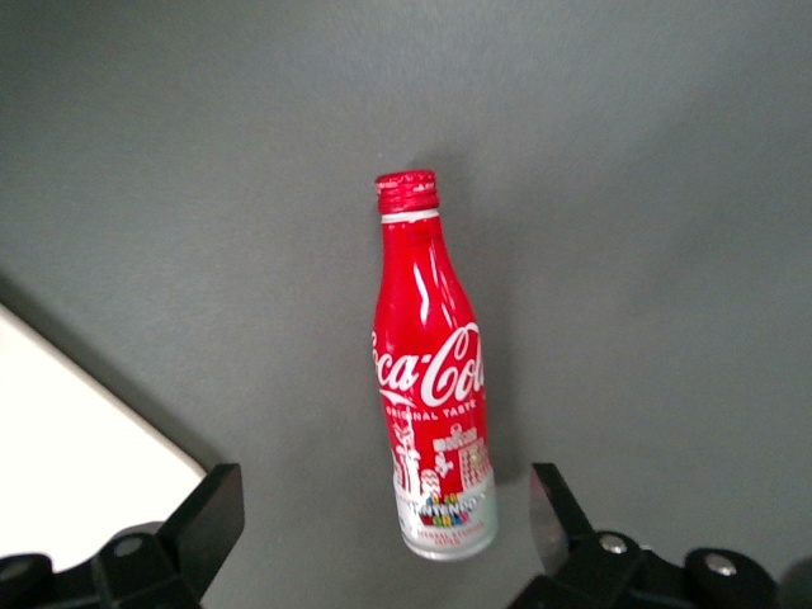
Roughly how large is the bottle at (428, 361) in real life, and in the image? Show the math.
Actual size ≈ 17.1 cm
Edges: (403, 171), (454, 558)
Size in the image = √((454 - 403)² + (558 - 171)²) = 390 px
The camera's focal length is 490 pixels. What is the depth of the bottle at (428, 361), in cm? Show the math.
Distance from the camera = focal length · actual size / size in the image = 490 · 17.1 / 390 = 21.5 cm
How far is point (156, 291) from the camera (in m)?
0.261
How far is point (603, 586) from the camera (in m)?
0.081
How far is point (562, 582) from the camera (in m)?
0.078
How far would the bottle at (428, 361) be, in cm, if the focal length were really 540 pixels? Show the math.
Distance from the camera = focal length · actual size / size in the image = 540 · 17.1 / 390 = 23.7 cm
